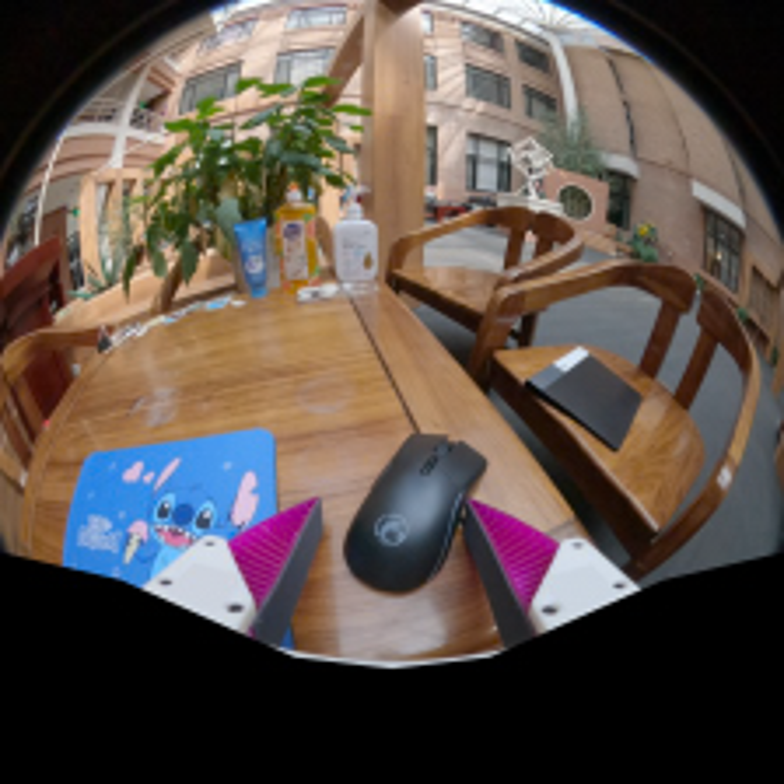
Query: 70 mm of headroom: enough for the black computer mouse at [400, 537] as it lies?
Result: yes
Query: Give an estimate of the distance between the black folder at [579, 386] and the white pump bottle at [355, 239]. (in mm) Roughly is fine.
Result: 557 mm
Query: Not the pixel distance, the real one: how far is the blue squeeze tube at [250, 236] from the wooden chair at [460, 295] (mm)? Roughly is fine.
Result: 738 mm
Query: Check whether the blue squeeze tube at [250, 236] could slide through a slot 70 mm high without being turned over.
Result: no
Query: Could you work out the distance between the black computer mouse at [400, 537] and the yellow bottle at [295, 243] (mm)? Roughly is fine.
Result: 542 mm
